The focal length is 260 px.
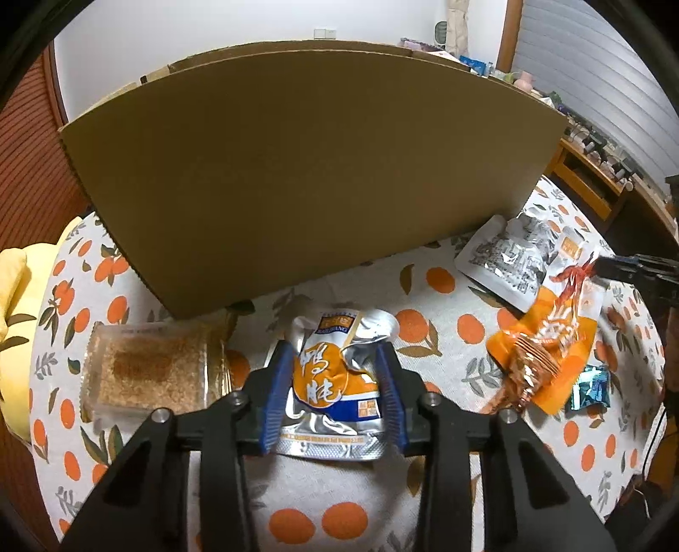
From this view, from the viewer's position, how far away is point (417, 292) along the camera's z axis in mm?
156

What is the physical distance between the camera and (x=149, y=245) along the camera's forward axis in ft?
0.278

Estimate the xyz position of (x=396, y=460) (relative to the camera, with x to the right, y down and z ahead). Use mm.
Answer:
(27, 83, 99)

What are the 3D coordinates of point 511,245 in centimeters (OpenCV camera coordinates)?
(12.6, -2.6, 15.8)

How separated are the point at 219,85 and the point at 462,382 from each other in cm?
16.4

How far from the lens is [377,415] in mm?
96

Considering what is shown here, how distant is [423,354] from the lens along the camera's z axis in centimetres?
13.2

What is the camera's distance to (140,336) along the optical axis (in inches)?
4.17

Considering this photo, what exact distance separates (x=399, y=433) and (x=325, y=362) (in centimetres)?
5.1

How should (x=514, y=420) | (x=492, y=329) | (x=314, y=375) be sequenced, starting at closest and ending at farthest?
(x=514, y=420), (x=314, y=375), (x=492, y=329)

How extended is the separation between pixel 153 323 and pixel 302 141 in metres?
0.117

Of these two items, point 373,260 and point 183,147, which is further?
point 373,260

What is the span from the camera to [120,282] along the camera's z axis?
0.473ft

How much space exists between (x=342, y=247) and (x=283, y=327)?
0.176 ft

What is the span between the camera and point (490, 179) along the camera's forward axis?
0.465 ft

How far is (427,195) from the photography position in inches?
5.22

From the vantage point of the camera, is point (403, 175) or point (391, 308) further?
point (391, 308)

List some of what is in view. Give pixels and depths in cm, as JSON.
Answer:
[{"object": "open cardboard box", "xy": [297, 170], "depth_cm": 9.0}, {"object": "crumpled silver-and-orange pouch", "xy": [335, 374], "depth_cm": 11.0}]
